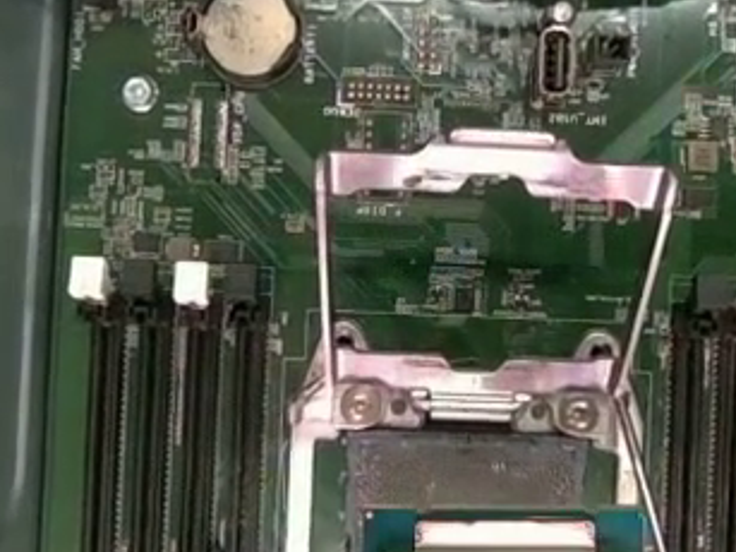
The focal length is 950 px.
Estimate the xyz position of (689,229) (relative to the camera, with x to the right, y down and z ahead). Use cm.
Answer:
(7.1, -1.0, 20.5)

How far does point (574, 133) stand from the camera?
20.6 centimetres

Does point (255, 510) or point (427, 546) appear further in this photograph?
point (255, 510)

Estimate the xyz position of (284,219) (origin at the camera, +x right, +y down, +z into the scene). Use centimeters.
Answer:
(-1.8, -1.2, 20.9)

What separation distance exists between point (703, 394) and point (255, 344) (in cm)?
9.7

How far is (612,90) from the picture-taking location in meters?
0.205

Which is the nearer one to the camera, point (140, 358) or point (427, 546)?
point (427, 546)

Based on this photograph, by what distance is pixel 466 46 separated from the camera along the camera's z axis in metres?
0.207

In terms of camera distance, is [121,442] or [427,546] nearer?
[427,546]

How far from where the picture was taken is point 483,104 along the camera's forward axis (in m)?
0.207

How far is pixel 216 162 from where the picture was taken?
0.687 ft

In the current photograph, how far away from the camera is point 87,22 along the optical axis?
8.28 inches

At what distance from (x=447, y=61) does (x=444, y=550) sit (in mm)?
106

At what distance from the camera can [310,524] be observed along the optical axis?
207mm

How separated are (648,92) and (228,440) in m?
0.119

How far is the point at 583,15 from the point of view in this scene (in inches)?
8.08

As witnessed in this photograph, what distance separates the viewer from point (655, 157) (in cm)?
20.5

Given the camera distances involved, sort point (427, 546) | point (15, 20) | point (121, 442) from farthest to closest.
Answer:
point (121, 442) > point (15, 20) > point (427, 546)

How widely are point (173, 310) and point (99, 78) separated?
0.054 metres

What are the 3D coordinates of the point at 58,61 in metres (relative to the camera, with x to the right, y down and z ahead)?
(-0.066, -0.046, 0.208)

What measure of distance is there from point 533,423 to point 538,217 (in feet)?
0.146

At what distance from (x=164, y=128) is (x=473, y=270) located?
0.243 feet

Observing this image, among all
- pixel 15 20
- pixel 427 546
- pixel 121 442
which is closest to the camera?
pixel 427 546
